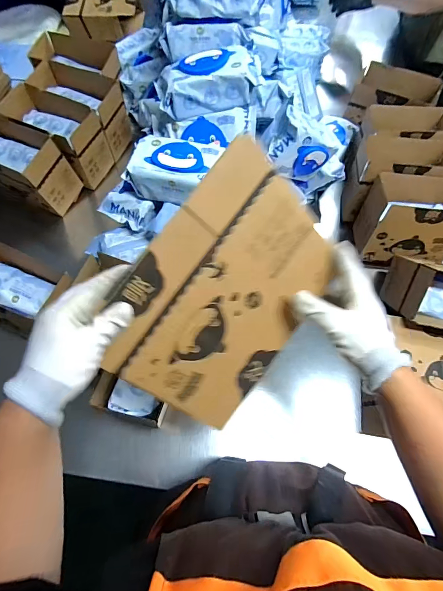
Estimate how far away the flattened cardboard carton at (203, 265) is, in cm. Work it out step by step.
Opposite edges: (290, 183), (138, 388)
Physical span: about 29.5 cm
Span in pixels = sqrt((290 - 138)^2 + (388 - 183)^2) = 255 px
Focal length: about 340 px
Distance = focal length * physical span / span in pixels = 340 * 29.5 / 255 = 39.3 cm
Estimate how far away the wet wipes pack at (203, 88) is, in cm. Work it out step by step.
Opposite edges: (156, 93), (260, 69)
Physical span: about 21.1 cm
Span in pixels = sqrt((260 - 156)^2 + (93 - 69)^2) = 107 px
Distance = focal length * physical span / span in pixels = 340 * 21.1 / 107 = 67.0 cm
